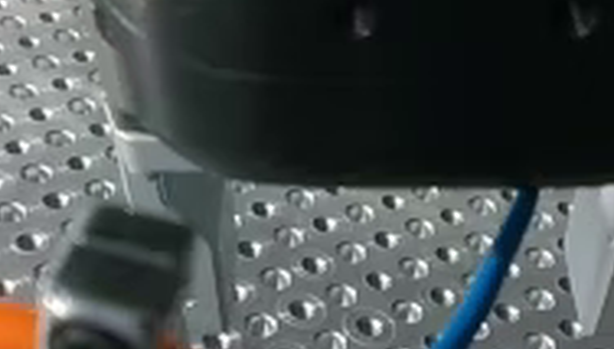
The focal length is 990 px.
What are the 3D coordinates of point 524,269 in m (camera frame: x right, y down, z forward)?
(0.068, 0.030, 0.310)

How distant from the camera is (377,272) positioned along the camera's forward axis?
0.30 m

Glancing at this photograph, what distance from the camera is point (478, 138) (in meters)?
0.09

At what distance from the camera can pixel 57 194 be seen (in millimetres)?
305

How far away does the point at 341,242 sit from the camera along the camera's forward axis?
0.31m

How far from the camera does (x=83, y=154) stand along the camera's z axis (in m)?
0.32

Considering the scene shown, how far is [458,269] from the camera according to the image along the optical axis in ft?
1.00

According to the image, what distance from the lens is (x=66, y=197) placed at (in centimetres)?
30.4

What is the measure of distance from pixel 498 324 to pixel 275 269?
6.7 centimetres

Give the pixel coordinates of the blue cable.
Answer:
(468,314)

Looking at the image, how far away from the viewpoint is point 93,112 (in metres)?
0.34

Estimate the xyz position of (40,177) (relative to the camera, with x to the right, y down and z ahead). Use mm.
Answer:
(-83, 1, 312)
